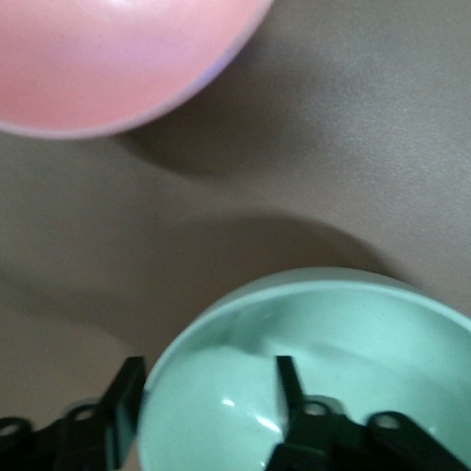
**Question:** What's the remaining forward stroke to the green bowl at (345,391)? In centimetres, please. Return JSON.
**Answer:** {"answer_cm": 1.5}

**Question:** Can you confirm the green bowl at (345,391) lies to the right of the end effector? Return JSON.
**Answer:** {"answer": true}

